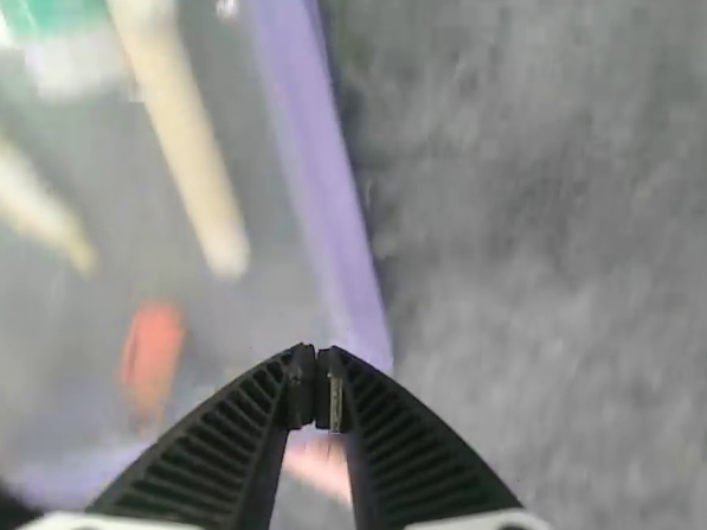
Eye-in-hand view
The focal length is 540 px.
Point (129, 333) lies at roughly 7.1 inches from the camera.
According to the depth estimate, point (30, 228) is 6.2 inches from the camera.
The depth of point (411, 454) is 3.7 inches.
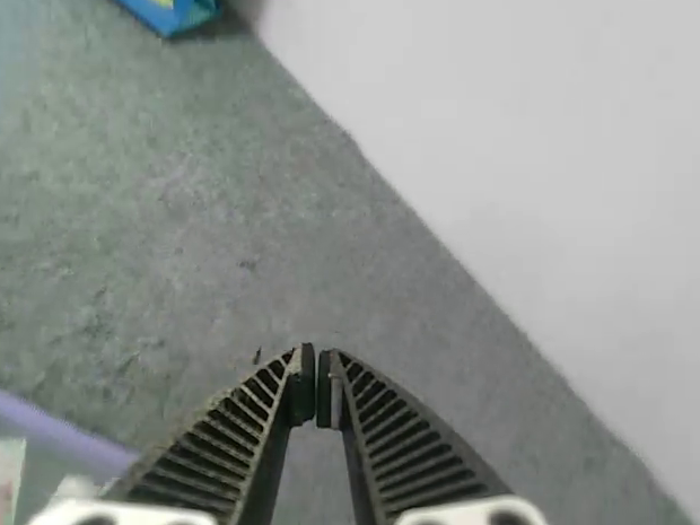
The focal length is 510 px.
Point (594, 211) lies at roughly 15.2 inches from the camera.
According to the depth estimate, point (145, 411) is 11.9 inches from the camera.
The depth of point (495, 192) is 16.5 inches.
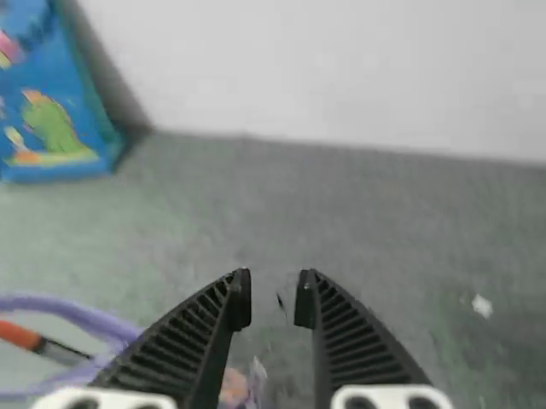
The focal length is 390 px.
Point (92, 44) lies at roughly 21.0 inches from the camera.
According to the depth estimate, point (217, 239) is 17.7 inches from the camera.
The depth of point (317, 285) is 4.6 inches.
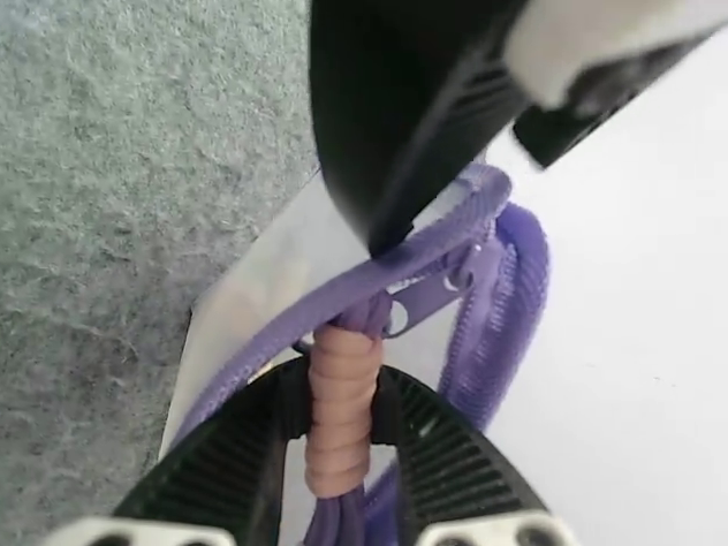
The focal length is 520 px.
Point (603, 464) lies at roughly 14.9 inches from the camera.
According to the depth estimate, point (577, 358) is 15.7 inches from the camera.
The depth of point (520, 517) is 3.1 inches.
